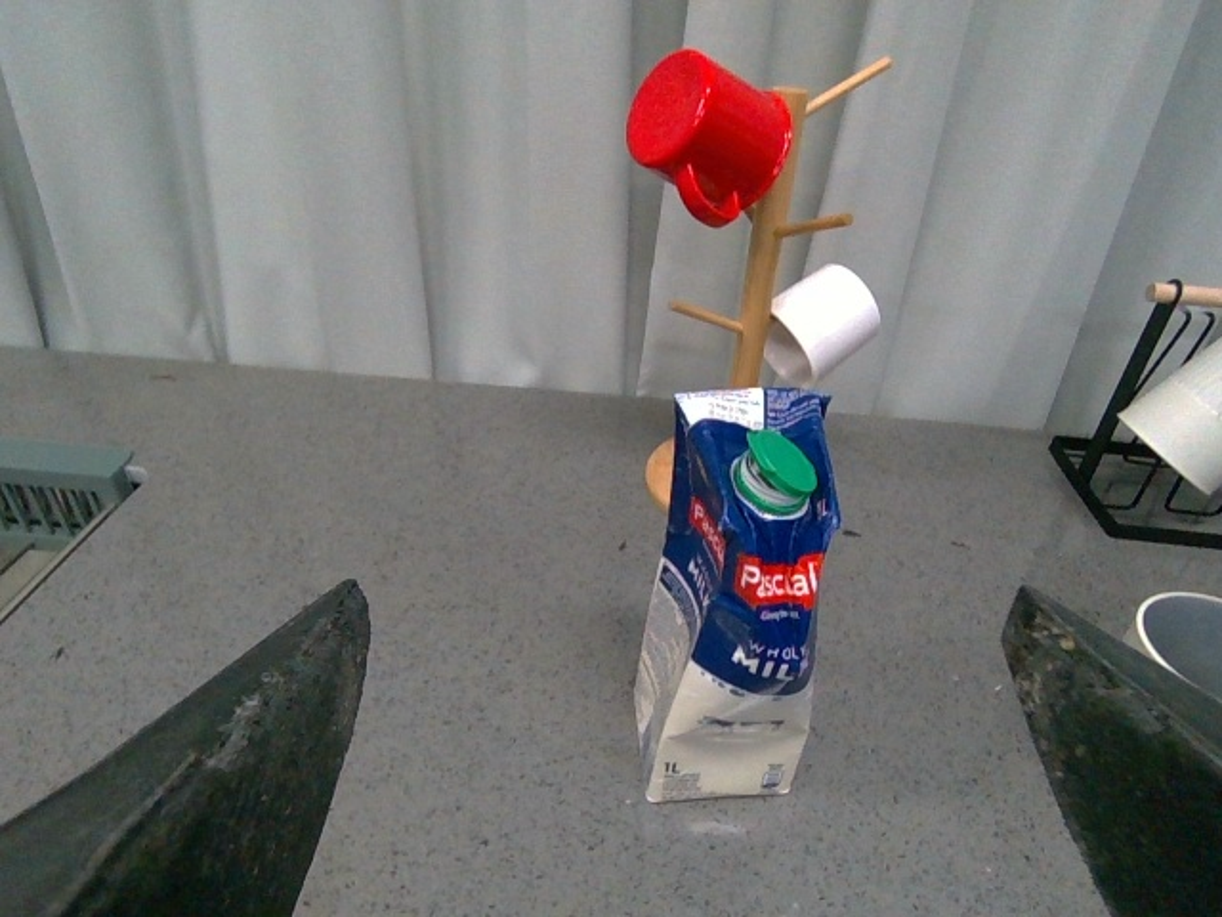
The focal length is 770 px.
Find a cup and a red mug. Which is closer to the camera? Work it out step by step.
Cup: at (825, 316), depth: about 52.2 cm
Red mug: at (711, 132), depth: about 40.7 cm
Depths: 40.7 < 52.2
Closer: red mug
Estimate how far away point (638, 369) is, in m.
0.72
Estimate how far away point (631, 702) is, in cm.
43.2
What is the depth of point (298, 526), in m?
0.54
